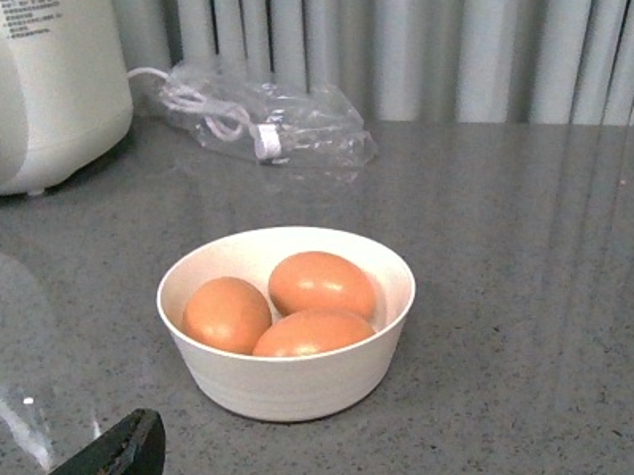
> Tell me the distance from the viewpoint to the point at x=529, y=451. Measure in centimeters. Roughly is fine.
26 centimeters from the camera.
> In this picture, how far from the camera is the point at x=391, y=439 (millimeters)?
Looks like 269 millimeters.
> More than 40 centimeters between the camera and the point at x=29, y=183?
yep
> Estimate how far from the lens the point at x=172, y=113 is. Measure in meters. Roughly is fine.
I'd estimate 0.69 meters.
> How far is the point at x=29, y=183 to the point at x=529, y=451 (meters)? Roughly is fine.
That's roughly 0.42 meters.
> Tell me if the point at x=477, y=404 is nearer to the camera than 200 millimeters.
nope
